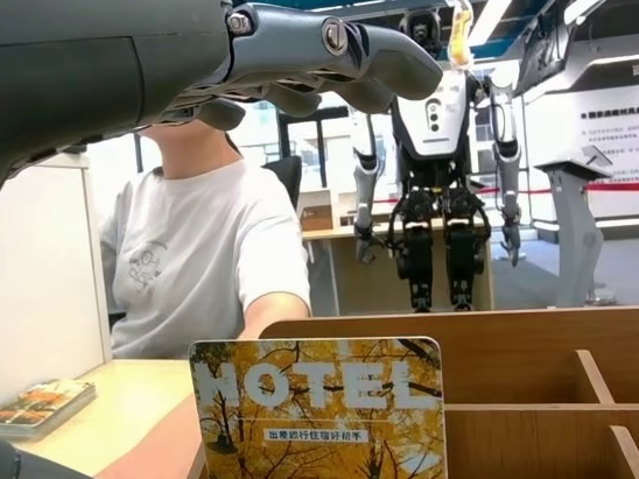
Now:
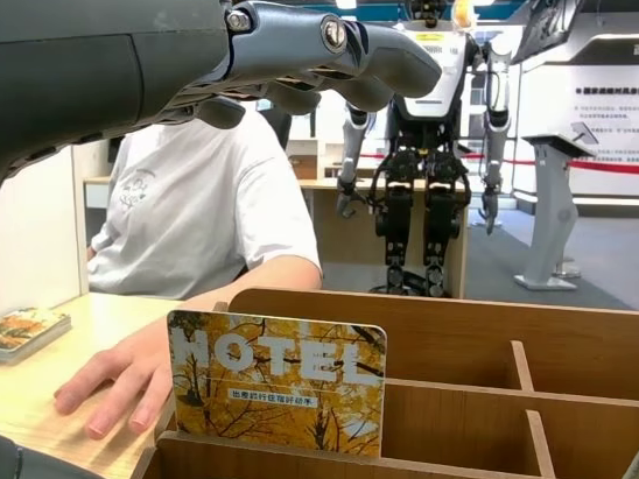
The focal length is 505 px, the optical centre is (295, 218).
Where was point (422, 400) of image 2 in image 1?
[486, 426]
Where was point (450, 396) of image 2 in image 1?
[518, 418]
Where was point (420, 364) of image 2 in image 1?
[475, 388]
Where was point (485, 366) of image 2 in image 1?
[551, 382]
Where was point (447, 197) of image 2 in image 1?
[466, 232]
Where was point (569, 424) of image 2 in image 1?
out of view
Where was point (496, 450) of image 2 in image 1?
out of view
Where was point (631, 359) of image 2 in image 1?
out of view
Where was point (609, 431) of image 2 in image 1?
out of view
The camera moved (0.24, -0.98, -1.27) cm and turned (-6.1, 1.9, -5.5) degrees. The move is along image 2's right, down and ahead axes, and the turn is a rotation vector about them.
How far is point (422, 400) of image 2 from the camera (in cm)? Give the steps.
In image 1: (486, 426)
Lens distortion: small
Corrected for the turn = (486, 426) rotated by (6.1, -1.9, 5.5) degrees = (443, 379)
Parallax in x = 443 - 422 = 21 px
Pixels from centre = 443 - 295 = 148 px
Depth = (focal length * move right - pixels from centre * move ahead) / parallax = (505 * 0.24 - 148 * (-1.27)) / 21 = (121.2 - (-187.96)) / 21 = 309.16 / 21 = 14.7 cm
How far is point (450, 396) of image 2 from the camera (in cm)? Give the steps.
In image 1: (518, 418)
Lens distortion: small
Corrected for the turn = (518, 418) rotated by (6.1, -1.9, 5.5) degrees = (474, 374)
Parallax in x = 474 - 450 = 24 px
Pixels from centre = 474 - 295 = 179 px
Depth = (focal length * move right - pixels from centre * move ahead) / parallax = (505 * 0.24 - 179 * (-1.27)) / 24 = (121.2 - (-227.33)) / 24 = 348.53 / 24 = 14.5 cm
